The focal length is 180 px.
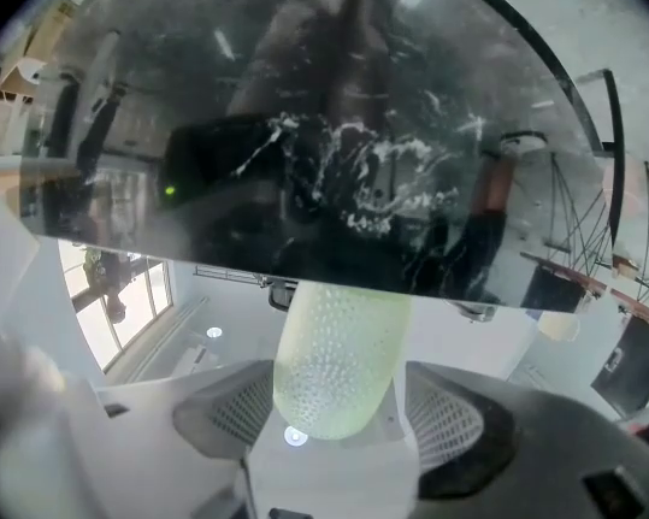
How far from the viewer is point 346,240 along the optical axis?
0.060 metres

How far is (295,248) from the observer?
6.2 centimetres

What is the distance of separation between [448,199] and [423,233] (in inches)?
0.58

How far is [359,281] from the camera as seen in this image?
6.3 cm

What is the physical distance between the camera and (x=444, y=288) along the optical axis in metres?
0.060

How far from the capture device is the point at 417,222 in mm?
56

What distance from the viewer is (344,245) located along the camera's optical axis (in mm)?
61

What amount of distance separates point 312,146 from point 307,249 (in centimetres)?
3.4

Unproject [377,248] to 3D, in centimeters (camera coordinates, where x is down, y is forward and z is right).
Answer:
(-0.4, 6.0, 1.8)

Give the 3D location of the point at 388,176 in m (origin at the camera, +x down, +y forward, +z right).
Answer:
(-0.027, 0.054, 0.020)

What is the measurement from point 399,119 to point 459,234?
0.044 metres

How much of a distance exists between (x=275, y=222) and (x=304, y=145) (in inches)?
1.05

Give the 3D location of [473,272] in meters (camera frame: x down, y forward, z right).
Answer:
(0.004, 0.058, 0.058)

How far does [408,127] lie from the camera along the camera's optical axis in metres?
0.048

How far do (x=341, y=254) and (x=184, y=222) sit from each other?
6.1 centimetres

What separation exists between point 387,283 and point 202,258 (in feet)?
0.230

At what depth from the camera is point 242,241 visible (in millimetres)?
62

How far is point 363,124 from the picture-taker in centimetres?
4.9
